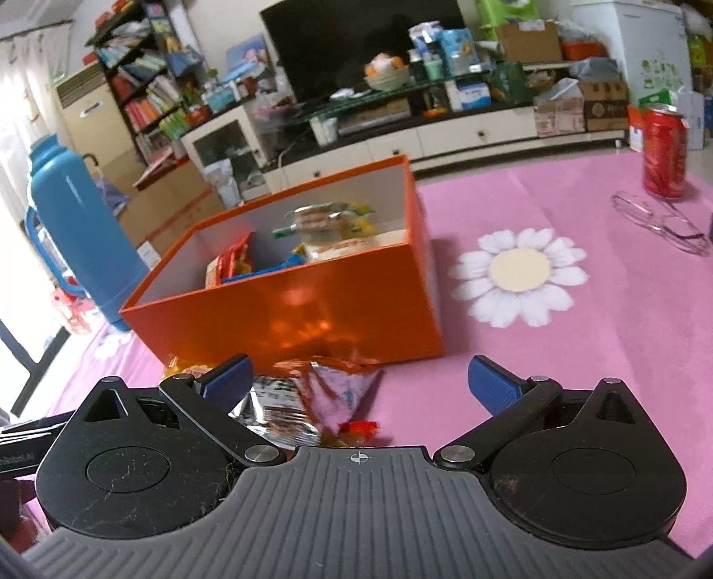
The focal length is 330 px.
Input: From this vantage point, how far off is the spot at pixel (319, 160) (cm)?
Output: 153.7
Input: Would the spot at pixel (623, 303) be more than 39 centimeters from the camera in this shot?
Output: No.
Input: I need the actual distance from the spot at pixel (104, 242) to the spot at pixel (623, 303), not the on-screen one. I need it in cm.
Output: 65.8
